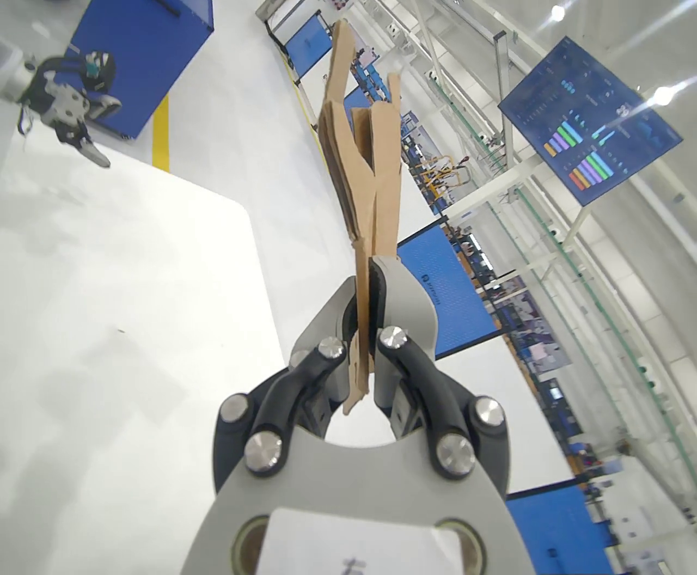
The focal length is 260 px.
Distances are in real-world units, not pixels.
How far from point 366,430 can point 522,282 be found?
3.665 metres

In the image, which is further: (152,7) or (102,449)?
(152,7)

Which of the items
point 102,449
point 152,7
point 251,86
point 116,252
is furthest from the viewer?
point 251,86

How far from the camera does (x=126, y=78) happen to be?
3.720 feet

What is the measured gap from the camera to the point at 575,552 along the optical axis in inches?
89.67

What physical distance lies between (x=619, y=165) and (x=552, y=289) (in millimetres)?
2372

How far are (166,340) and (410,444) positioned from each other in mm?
642

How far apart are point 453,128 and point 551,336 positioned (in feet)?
13.294

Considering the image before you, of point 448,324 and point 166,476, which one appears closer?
point 166,476

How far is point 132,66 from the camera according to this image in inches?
43.38

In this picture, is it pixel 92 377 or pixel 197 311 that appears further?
pixel 197 311

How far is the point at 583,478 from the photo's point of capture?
8.241ft

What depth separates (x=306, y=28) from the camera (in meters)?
4.778

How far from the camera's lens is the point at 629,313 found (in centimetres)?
379.6

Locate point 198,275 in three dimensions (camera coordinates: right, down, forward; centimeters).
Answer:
(-41.9, -0.5, 67.9)

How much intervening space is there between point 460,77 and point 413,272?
176.55 inches

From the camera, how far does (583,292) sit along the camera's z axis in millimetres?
4120

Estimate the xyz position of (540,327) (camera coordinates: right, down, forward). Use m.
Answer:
(2.889, 0.783, 4.117)

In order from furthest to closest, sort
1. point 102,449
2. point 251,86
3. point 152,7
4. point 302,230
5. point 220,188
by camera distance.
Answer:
point 251,86 > point 302,230 > point 220,188 > point 152,7 > point 102,449

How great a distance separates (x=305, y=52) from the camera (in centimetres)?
479.0

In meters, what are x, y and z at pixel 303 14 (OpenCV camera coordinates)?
(-1.026, -4.967, 4.656)

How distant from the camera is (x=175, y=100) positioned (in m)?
2.043

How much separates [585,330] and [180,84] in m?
6.025
